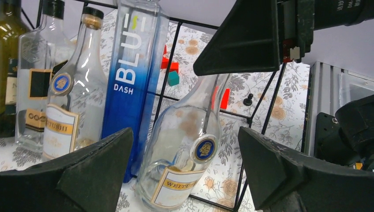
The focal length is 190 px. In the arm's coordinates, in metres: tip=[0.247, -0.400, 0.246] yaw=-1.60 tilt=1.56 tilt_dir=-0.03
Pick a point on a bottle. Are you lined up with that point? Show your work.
Bottle: at (185, 145)
Going straight down, the gripper lands at: (181, 184)
Offset right in the image ≈ 0.003 m
Offset up in the image ≈ 0.034 m
Image right, in the arm's axes = (cos(yaw), sin(yaw)) = (cos(-1.60), sin(-1.60)) = (-0.029, -1.000)
Image up, in the arm's axes = (-sin(yaw), cos(yaw)) = (1.000, -0.029)
Move = offset right * image right + offset up * image up = 0.003 * (-0.029, -1.000) + 0.034 * (1.000, -0.029) = (0.034, -0.004) m
New position = tip + move = (0.247, -0.400) + (0.034, -0.004) = (0.281, -0.404) m
Distance to move = sqrt(0.034^2 + (-0.004)^2) = 0.034 m
Lined up (within 0.02 m)? 0.034 >= 0.02, so no
